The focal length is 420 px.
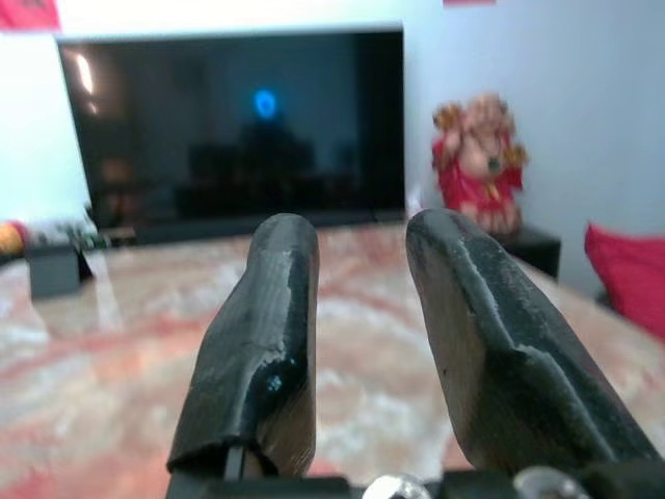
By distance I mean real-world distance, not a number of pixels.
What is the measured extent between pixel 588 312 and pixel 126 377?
48.1 cm

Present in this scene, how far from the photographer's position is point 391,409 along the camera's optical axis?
12.48 inches

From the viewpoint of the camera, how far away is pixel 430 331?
0.327 feet

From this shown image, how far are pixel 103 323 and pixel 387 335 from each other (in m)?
0.340

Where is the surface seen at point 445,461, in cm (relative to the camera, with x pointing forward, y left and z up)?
(26.5, -7.4, -14.1)

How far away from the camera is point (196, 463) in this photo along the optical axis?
0.069m

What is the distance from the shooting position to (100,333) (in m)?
0.478

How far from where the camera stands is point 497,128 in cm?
135.7

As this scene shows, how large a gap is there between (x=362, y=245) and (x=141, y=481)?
533 mm

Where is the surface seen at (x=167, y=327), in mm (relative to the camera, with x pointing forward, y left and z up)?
(476, 185, -100)

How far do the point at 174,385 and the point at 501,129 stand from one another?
4.325 ft

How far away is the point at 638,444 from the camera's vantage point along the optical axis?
68mm

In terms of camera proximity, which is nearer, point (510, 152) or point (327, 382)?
point (327, 382)

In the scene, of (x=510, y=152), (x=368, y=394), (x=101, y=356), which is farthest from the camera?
(x=510, y=152)

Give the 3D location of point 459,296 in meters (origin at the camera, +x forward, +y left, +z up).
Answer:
(0.071, -0.022, -0.010)

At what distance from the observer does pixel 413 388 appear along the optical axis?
340 mm

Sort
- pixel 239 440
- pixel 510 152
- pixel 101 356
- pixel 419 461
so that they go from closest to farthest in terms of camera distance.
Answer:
pixel 239 440
pixel 419 461
pixel 101 356
pixel 510 152

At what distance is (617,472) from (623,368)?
360 millimetres

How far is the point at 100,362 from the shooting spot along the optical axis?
1.360 ft

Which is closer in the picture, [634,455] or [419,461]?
[634,455]

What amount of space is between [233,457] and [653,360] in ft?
1.399

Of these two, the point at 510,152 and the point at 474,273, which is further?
the point at 510,152

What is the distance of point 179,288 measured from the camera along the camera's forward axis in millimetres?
600
